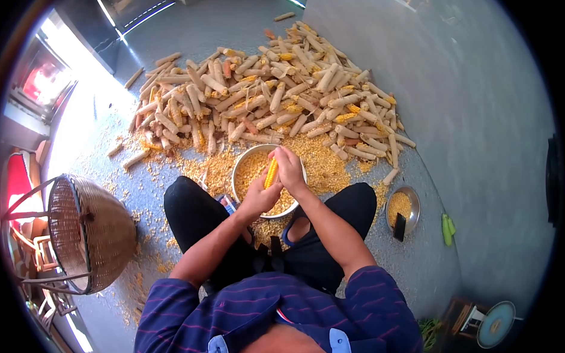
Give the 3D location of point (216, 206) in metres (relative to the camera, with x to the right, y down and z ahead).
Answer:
(-0.185, 0.083, 0.494)

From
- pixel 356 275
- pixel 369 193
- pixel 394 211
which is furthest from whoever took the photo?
pixel 394 211

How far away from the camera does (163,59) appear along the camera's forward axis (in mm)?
831

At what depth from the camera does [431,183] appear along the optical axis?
103.3 cm

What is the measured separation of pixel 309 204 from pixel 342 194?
11.4 cm

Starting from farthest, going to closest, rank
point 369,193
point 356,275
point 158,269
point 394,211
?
point 394,211, point 158,269, point 369,193, point 356,275

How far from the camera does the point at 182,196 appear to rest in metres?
0.390

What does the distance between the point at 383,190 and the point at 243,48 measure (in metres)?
1.217

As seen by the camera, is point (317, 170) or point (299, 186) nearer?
point (299, 186)

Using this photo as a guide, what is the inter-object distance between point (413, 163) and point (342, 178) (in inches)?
23.86

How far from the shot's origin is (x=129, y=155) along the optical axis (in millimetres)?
785

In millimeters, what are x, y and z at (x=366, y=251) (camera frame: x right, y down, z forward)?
(184, 161, 349)

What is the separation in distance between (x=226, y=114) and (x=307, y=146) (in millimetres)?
421

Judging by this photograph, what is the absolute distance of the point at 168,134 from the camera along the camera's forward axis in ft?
2.484

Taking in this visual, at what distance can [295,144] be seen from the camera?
0.901 m

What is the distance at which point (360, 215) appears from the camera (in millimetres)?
443

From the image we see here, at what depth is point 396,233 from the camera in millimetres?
833

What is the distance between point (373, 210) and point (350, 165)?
0.528 metres

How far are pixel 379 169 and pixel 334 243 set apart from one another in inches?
29.26

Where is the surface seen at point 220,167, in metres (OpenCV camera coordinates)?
(-0.290, -0.042, 0.828)

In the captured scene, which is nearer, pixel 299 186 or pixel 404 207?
pixel 299 186

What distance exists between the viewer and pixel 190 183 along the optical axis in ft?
1.395

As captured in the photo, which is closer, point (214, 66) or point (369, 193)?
point (369, 193)
